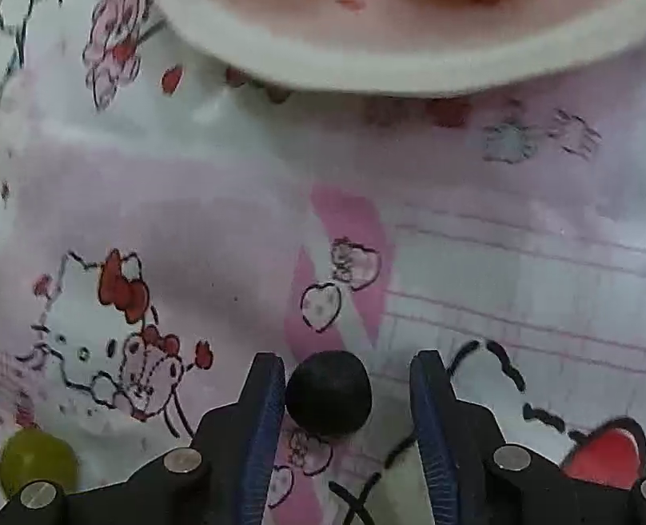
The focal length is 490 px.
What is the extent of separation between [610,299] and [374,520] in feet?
0.27

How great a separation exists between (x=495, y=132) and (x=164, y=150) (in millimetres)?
101

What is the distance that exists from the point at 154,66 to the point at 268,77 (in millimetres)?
66

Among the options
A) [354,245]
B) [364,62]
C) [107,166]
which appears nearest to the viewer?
[364,62]

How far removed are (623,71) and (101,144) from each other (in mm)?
164

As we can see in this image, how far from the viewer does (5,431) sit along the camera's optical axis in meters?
0.17

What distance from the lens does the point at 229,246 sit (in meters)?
0.14

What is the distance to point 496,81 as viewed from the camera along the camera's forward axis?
9.2 cm

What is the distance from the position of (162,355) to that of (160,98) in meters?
0.08

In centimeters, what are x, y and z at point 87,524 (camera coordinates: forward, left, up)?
(6.6, 3.9, -4.3)

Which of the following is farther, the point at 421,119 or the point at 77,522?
the point at 421,119

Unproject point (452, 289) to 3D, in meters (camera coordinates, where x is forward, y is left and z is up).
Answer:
(0.121, -0.032, -0.007)

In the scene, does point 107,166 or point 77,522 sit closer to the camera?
point 77,522

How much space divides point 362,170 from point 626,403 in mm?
92

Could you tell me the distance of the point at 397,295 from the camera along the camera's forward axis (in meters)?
0.13

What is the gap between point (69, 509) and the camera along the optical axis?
68 millimetres

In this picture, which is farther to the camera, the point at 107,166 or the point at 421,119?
the point at 107,166

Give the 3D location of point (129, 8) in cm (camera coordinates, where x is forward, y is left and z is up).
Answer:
(15.5, 7.3, 9.2)

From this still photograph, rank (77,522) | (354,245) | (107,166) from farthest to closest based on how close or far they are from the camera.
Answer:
(107,166)
(354,245)
(77,522)

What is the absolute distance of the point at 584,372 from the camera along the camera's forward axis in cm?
10.7

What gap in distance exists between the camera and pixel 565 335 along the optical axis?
0.358 feet

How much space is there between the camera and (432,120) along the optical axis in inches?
4.77

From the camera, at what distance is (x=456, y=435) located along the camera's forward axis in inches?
3.34
